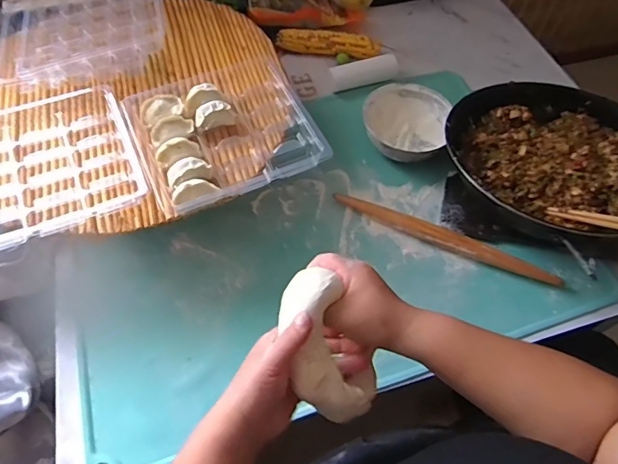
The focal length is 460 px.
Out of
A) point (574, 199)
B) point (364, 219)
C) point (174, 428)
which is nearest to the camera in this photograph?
point (174, 428)

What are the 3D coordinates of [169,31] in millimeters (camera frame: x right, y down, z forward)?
(-214, -307, 709)

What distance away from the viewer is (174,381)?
551 mm

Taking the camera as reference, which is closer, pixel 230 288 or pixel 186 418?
pixel 186 418

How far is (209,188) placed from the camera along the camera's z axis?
530 millimetres

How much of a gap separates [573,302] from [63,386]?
0.645m

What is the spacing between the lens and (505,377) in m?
0.379

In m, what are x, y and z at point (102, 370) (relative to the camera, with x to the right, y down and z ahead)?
(-0.249, 0.167, 0.558)

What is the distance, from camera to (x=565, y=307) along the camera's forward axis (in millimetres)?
593

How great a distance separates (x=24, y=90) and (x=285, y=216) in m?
0.393

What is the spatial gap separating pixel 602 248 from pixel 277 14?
0.686m

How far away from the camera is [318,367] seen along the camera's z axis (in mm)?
389

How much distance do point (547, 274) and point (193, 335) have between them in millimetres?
474

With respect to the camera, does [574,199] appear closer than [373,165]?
Yes

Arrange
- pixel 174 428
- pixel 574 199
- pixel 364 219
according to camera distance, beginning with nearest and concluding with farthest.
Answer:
pixel 174 428 < pixel 574 199 < pixel 364 219

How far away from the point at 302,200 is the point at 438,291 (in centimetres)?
23.7

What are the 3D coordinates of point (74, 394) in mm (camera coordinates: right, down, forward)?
(-275, 190, 543)

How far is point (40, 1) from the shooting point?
697 millimetres

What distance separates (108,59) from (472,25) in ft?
2.328

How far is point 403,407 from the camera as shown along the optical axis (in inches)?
26.14

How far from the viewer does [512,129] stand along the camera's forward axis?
0.680m

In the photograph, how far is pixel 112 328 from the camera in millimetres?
583

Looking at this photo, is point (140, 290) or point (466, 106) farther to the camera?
point (466, 106)
